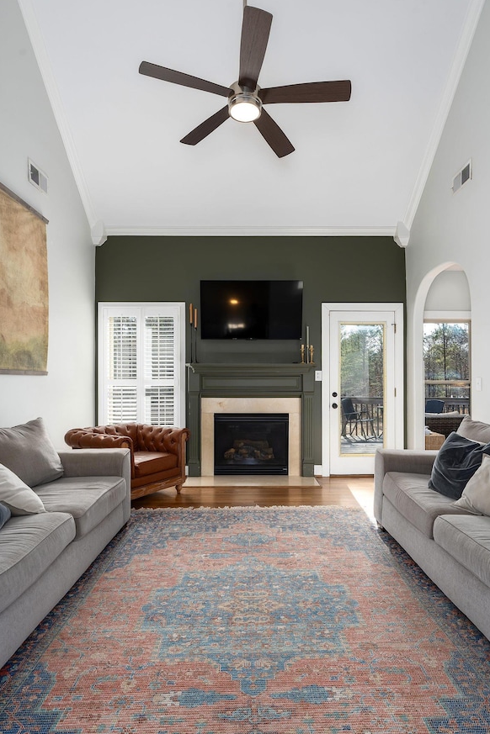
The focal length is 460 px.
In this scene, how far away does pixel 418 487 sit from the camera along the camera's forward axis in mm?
3097

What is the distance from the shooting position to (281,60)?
12.8 ft

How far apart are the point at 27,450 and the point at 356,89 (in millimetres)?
4081

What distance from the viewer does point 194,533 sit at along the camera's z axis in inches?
139

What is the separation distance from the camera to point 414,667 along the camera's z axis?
6.27 ft

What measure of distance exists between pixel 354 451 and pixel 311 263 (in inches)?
93.8

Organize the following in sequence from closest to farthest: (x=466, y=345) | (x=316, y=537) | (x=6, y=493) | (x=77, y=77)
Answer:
(x=6, y=493) < (x=316, y=537) < (x=77, y=77) < (x=466, y=345)

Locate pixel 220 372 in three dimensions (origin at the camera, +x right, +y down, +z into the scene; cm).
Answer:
(-29, 7, 546)

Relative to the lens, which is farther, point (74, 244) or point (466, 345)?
point (466, 345)

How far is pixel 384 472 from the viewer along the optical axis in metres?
3.56

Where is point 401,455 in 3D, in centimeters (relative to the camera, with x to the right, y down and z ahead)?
(122, 69, 354)

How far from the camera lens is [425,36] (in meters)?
3.79

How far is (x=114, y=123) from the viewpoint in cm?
447

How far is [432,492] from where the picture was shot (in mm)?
2979

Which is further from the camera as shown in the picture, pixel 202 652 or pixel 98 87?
pixel 98 87

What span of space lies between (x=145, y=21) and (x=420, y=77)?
2402 mm

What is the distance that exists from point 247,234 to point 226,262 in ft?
1.41

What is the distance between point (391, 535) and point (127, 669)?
211 cm

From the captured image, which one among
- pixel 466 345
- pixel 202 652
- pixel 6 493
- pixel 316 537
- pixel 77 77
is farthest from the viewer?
pixel 466 345

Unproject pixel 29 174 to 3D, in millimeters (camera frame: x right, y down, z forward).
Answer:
(-1808, -1622, 3883)

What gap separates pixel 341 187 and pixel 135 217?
2419 mm

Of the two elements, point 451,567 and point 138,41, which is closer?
point 451,567

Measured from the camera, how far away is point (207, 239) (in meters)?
5.63
